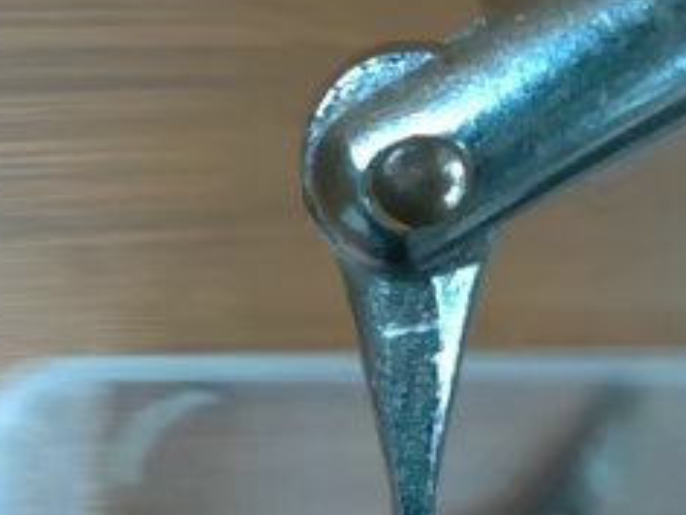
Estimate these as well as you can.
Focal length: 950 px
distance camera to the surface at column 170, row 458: 11.8 inches
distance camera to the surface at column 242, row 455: 11.8 inches
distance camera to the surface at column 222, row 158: 11.9 inches
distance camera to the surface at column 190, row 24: 11.9 inches
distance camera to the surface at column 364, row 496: 12.0 inches
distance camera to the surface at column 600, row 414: 12.3 inches
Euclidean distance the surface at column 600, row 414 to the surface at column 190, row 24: 7.3 inches
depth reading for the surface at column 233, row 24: 12.0 inches
